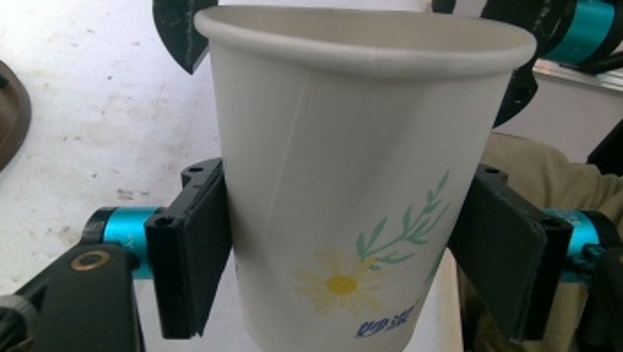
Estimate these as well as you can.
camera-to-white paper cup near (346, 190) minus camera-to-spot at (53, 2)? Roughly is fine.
-8 inches
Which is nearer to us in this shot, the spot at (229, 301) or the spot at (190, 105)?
the spot at (229, 301)
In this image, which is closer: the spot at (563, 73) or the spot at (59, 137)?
the spot at (59, 137)
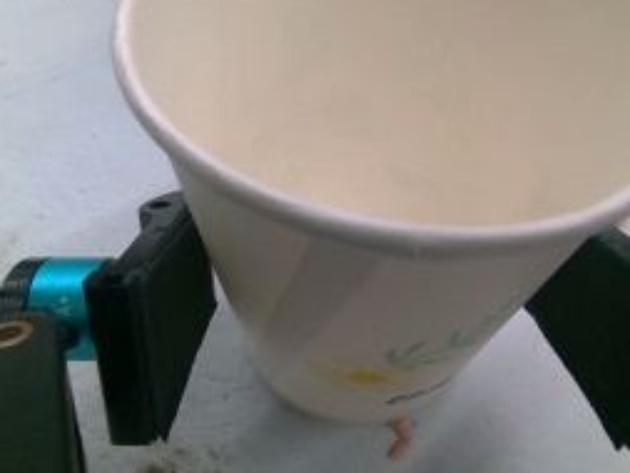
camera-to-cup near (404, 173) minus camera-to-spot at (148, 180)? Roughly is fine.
-2 inches
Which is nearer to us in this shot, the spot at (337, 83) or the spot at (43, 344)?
the spot at (43, 344)
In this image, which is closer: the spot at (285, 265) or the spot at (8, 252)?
the spot at (285, 265)
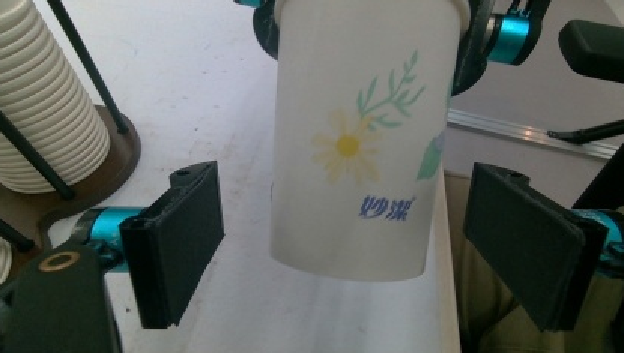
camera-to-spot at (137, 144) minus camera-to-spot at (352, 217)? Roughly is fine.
6 inches
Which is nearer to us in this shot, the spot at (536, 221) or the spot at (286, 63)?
the spot at (536, 221)
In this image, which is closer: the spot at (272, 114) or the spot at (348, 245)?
the spot at (348, 245)
